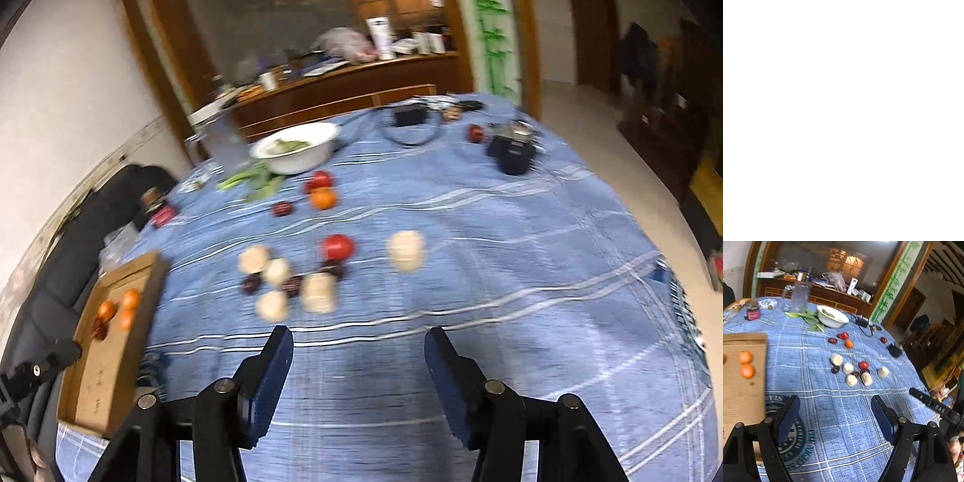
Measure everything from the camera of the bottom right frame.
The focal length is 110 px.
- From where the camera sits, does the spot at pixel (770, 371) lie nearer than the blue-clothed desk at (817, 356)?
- yes
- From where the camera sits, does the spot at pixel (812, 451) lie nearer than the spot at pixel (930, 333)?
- yes
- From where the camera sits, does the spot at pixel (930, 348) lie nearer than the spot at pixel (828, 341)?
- no
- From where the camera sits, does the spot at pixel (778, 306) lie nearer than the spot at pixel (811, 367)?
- no
